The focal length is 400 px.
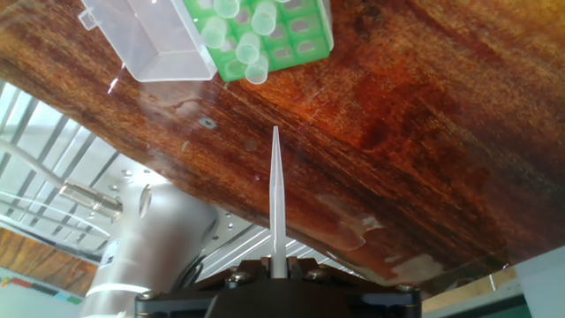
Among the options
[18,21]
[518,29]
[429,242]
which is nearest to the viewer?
[518,29]

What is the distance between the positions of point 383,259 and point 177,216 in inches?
14.61

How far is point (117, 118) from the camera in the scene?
0.512 metres

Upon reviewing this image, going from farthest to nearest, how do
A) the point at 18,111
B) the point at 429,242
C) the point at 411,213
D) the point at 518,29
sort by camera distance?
the point at 429,242 > the point at 411,213 > the point at 18,111 > the point at 518,29

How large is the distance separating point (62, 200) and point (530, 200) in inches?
28.06

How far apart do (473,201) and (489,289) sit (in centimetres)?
63.9

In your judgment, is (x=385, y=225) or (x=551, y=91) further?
(x=385, y=225)

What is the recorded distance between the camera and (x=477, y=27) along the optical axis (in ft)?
1.304

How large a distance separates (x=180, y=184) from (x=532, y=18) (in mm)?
478

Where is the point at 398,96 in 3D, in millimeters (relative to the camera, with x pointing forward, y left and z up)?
(462, -131, 68)

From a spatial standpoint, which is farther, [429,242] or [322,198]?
[429,242]

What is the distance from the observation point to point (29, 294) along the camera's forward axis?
1110 mm

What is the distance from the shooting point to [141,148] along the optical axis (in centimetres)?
54.7

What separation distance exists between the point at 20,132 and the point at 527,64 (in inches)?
24.79

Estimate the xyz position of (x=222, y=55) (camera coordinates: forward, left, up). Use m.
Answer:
(0.280, 0.044, 0.070)

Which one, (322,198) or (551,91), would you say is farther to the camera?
(322,198)

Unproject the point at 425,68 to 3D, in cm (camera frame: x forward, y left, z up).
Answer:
(43.3, -15.1, 9.4)

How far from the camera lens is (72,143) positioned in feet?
1.810

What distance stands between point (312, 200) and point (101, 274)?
30.5 cm

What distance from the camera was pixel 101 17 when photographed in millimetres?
318

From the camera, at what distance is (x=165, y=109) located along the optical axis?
0.497 m

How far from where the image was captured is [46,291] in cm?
109.2

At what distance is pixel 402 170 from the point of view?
21.59 inches
